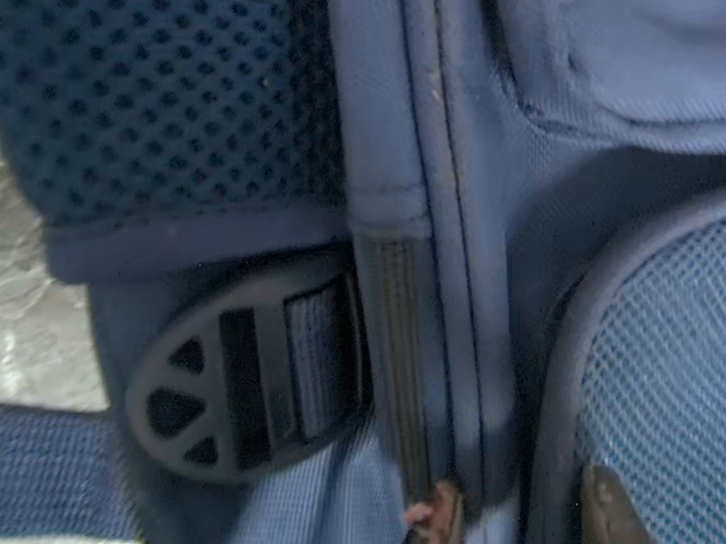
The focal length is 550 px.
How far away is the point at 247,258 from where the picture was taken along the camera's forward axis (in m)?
0.102

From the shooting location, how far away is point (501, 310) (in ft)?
0.298

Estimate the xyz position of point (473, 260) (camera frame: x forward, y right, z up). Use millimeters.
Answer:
(88, 18, 2)

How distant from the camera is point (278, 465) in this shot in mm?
107

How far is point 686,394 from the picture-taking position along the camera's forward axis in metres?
0.092

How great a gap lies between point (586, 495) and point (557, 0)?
72 mm

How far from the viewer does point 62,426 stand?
0.476ft

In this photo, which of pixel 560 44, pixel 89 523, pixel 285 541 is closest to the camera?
pixel 560 44

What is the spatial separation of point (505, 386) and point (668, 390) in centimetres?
3.0

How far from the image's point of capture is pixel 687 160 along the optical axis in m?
0.095

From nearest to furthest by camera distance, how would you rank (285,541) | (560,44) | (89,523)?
(560,44), (285,541), (89,523)

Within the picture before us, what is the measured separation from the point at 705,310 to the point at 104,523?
0.454 feet

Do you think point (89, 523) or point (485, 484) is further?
point (89, 523)

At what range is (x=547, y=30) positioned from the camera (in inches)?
3.12

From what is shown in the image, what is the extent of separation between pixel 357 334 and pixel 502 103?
46 millimetres

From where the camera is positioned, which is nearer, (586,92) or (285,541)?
(586,92)

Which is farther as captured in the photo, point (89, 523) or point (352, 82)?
point (89, 523)

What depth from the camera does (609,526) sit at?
0.072 meters

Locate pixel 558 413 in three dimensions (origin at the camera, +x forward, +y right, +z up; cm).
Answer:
(9.2, 3.4, -2.3)

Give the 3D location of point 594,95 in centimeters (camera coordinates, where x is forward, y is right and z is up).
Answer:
(8.3, 3.8, 2.7)

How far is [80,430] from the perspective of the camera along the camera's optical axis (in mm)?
146

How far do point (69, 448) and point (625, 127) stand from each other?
0.437 ft

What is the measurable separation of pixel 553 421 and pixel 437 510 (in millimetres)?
23
